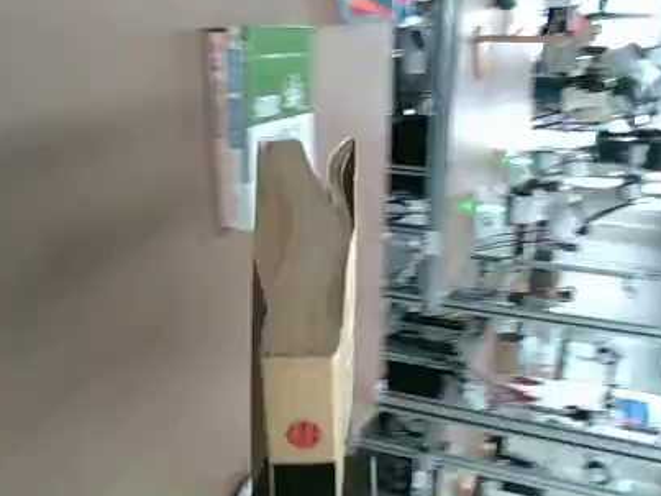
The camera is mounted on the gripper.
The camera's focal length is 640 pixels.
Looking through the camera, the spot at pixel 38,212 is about 53.5 cm away.
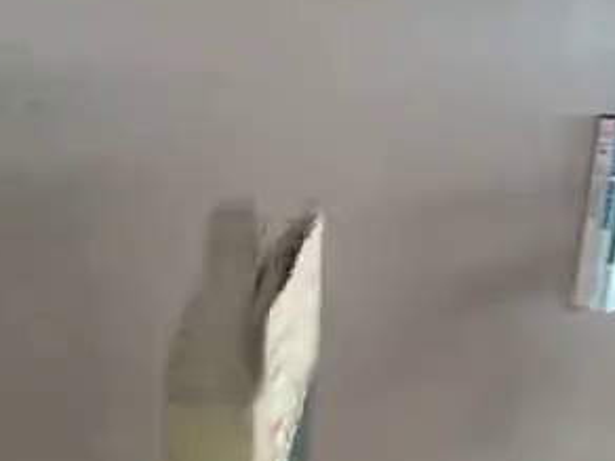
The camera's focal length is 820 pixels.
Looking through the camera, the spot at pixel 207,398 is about 9.3 cm away.
